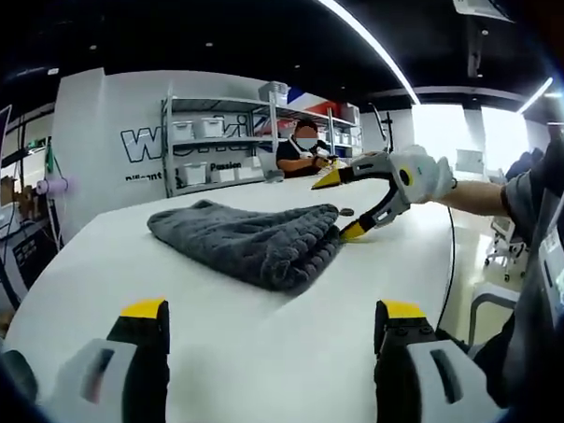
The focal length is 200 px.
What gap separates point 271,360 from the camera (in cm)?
10.5

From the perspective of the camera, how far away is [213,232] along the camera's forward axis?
0.261 meters

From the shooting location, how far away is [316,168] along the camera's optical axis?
1.687 metres

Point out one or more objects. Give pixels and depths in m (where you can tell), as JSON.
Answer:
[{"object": "office chair", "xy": [504, 248]}, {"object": "person", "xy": [304, 153], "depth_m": 1.708}, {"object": "dark grey towel", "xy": [247, 239], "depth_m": 0.225}, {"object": "white table", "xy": [266, 370], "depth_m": 0.097}]

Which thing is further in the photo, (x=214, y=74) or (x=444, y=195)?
(x=214, y=74)

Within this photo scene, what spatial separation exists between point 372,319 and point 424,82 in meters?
6.127

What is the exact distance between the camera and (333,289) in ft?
0.596

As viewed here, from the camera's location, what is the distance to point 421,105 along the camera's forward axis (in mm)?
4362

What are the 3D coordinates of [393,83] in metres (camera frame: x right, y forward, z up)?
(3.064, 3.917, 3.515)

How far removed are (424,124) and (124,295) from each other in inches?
271.86

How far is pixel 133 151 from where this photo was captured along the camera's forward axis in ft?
7.092

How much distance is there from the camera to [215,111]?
9.716 ft

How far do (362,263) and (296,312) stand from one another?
0.113 m

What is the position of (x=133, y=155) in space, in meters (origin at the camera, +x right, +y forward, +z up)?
(-2.138, 2.160, 0.816)

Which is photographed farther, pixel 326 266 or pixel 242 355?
pixel 326 266

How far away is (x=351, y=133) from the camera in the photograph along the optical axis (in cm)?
510.3

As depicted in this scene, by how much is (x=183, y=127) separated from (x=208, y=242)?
2.484 m

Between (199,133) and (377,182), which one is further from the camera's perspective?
(199,133)
